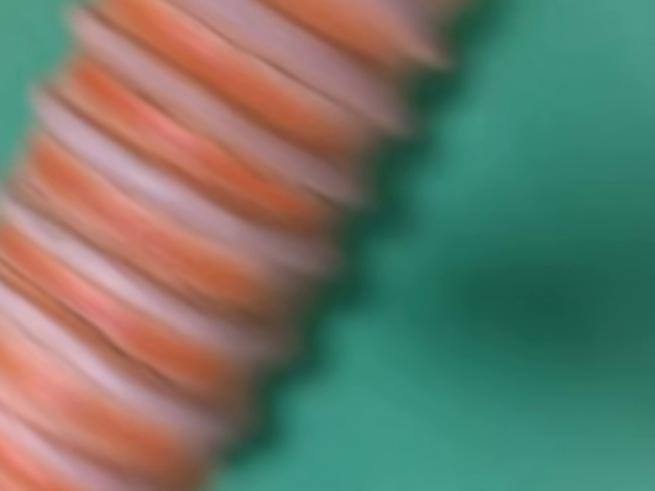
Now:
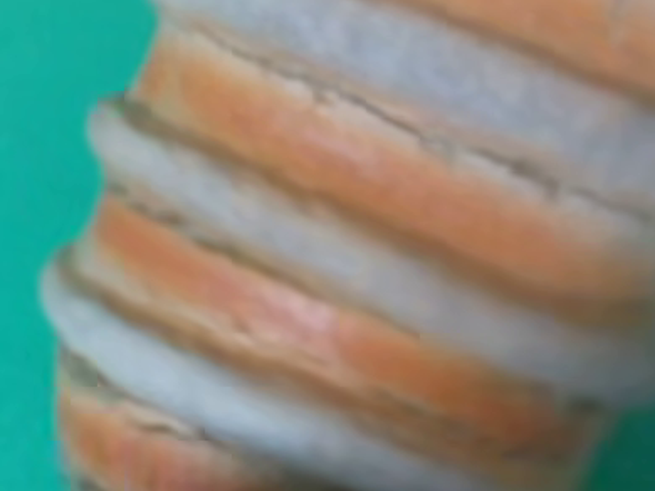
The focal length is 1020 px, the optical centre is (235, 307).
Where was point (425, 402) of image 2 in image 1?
[180, 156]
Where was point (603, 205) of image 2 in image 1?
[276, 76]
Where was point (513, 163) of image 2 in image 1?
[238, 47]
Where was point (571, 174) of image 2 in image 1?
[263, 58]
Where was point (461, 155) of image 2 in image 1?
[215, 38]
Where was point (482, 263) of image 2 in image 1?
[217, 92]
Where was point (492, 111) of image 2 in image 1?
[232, 20]
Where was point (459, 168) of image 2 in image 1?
[213, 44]
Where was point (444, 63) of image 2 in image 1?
out of view
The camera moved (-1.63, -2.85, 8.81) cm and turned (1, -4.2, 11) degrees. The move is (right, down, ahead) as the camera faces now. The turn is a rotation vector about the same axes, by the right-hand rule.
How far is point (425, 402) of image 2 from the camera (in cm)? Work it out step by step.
Match in image 1: (180, 156)
Lens distortion: small
Without the rotation = (180, 156) rotated by (-1, 4.2, -11) degrees = (228, 180)
Shift in y = 180 - 402 = -222 px
Pixels from centre = 180 - 307 = -127 px
Depth = (focal length * move down - pixels from centre * move ahead) / shift = (1020 * (-2.85) - (-127) * 8.81) / (-222) = (-2907 - (-1118.87)) / (-222) = -1788.13 / (-222) = 8.1 cm
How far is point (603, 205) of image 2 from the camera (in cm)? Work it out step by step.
Match in image 1: (276, 76)
Lens distortion: small
Without the rotation = (276, 76) rotated by (-1, 4.2, -11) degrees = (307, 83)
Shift in x = 307 - 603 = -296 px
Pixels from centre = 307 - 235 = 72 px
Depth = (focal length * move right - pixels from centre * move ahead) / shift = (1020 * (-1.63) - 72 * 8.81) / (-296) = (-1662.6 - 634.32) / (-296) = -2296.92 / (-296) = 7.8 cm
